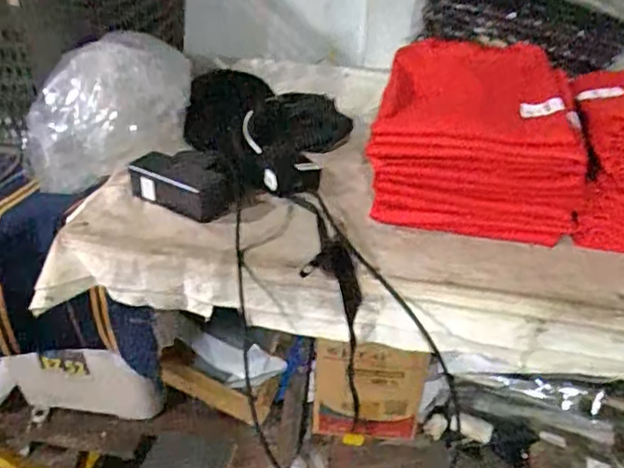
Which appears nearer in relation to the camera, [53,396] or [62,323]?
[62,323]

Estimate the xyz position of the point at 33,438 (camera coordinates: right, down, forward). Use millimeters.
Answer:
(-630, 464, 1343)

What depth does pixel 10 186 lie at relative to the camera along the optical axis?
85.0 centimetres

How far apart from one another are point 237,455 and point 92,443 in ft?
1.062

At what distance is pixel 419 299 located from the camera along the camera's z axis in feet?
2.197

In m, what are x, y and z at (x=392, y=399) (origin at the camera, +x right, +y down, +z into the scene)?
(0.147, 0.303, 1.084)

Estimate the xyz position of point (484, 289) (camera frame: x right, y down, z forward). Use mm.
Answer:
(193, 62, 662)

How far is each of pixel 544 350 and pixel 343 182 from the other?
1.163ft

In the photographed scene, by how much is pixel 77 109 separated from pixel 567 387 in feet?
3.008

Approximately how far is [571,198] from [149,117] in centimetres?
54.6

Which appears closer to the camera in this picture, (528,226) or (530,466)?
(528,226)

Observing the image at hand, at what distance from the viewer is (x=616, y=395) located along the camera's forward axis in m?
1.038

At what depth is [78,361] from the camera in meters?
1.154

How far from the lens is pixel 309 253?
2.268ft

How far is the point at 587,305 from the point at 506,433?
1.934ft

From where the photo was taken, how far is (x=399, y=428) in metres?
1.155

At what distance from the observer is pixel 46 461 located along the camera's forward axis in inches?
53.42

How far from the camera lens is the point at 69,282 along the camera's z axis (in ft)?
2.453

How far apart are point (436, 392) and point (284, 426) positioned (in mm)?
322

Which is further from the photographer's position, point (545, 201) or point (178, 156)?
point (178, 156)

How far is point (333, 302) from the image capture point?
0.688m

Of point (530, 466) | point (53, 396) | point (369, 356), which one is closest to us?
point (369, 356)

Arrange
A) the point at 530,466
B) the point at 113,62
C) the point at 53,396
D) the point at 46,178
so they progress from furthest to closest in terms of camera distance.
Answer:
the point at 53,396, the point at 530,466, the point at 46,178, the point at 113,62
